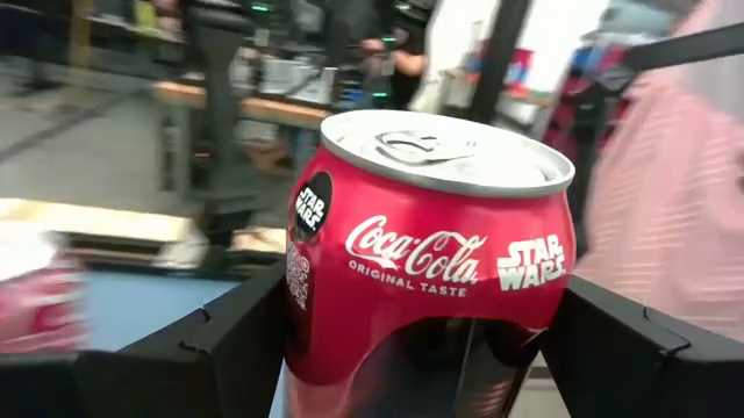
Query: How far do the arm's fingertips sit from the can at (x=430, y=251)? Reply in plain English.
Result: The can at (x=430, y=251) sits 4.4 cm from the gripper's fingertips.
